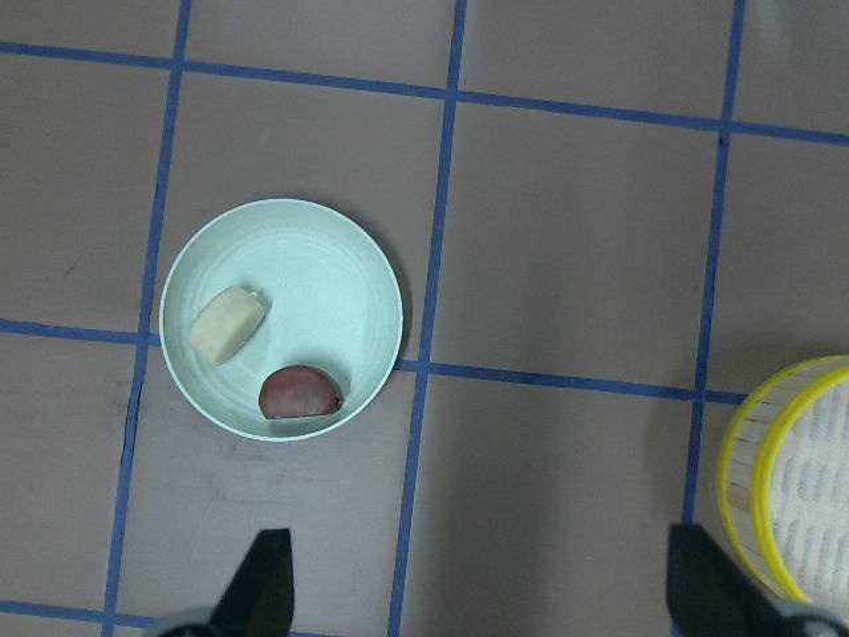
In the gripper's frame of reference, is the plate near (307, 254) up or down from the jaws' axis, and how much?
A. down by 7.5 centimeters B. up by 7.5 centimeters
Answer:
B
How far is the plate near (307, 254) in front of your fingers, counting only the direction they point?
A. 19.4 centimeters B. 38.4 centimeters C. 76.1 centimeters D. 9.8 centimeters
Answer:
B
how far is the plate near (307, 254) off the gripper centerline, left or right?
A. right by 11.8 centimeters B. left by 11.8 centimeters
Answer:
B
